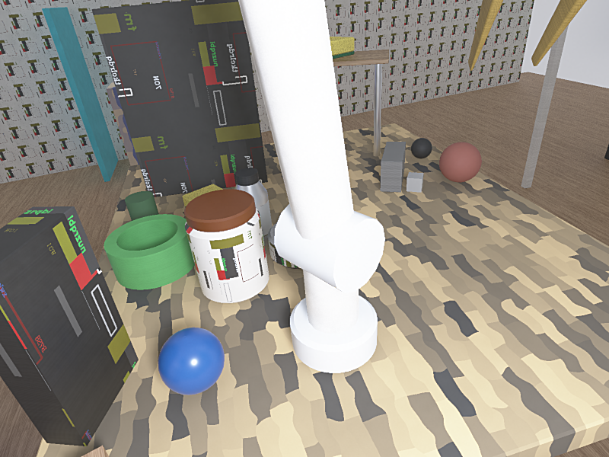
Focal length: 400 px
Query: Which one is deeper in the image, the box at (58, 326) or the cube at (415, 182)?
Result: the cube
Query: The ball at (421, 148) closer than 400 mm to the lens?
Result: no
Query: Say the depth of pixel (582, 372). (in millimeters) No need to be exact.
Result: about 346 mm
Query: the depth at pixel (97, 254)? (in millimeters) No need to be exact.
Result: about 2339 mm
Query: Which has the larger depth value, pixel (122, 119) or pixel (315, 356)?
Result: pixel (122, 119)
Query: Checking: how far is pixel (178, 131) from my camera right now? (in millimeters) No need to be exact.
Result: about 675 mm
Query: Camera distance of pixel (547, 88)? (in millimeters) No need to be exact.
Result: about 2294 mm
Query: What's the straight distance from pixel (97, 254) over to the ball at (421, 148)? (in millimeters) No need to be exact.
Result: about 2151 mm
